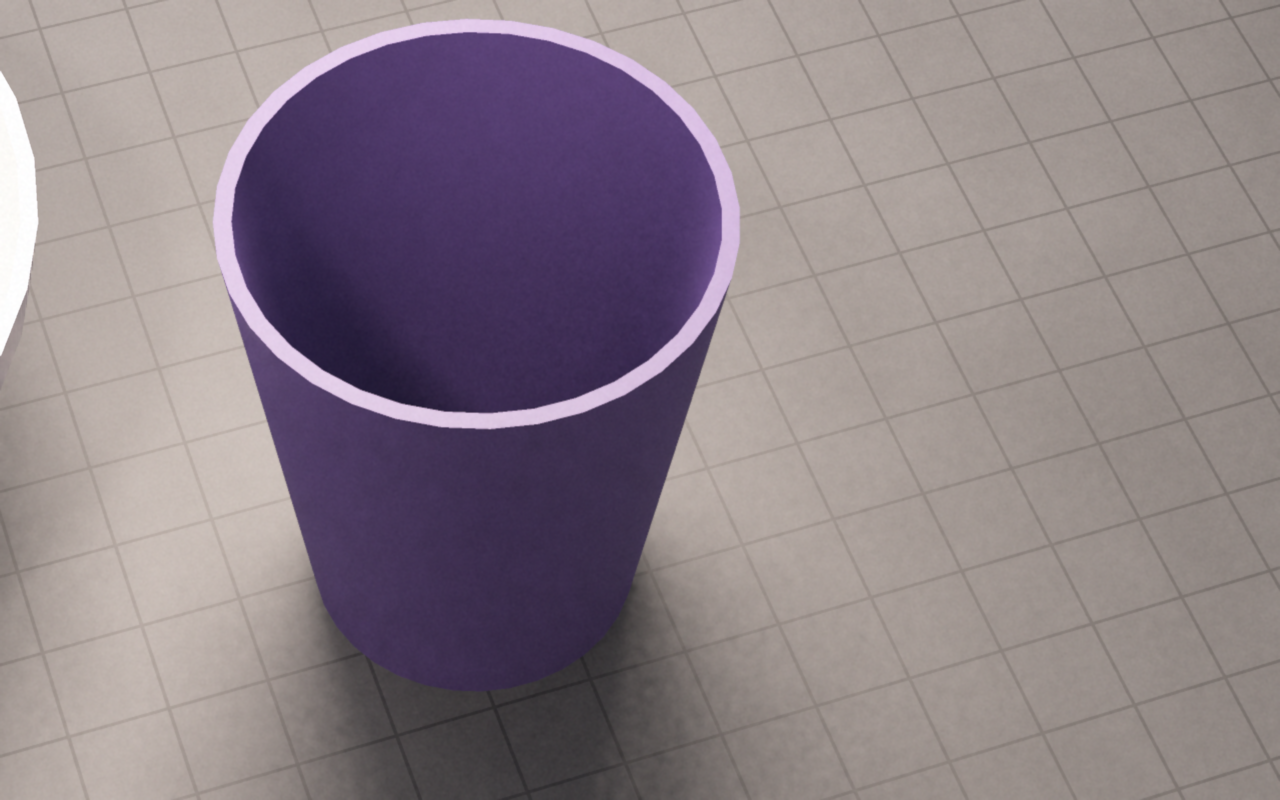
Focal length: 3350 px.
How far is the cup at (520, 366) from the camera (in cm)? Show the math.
Actual span ≈ 12.3 cm
Endpoints: (416, 25), (602, 636)
Span in pixels = √((602 - 416)² + (636 - 25)²) = 639 px
Distance from the camera = focal length × actual span / span in pixels = 3350 × 12.3 / 639 = 64.5 cm
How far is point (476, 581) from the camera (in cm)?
58.7
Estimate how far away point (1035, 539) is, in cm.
65.5
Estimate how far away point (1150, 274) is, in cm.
69.5
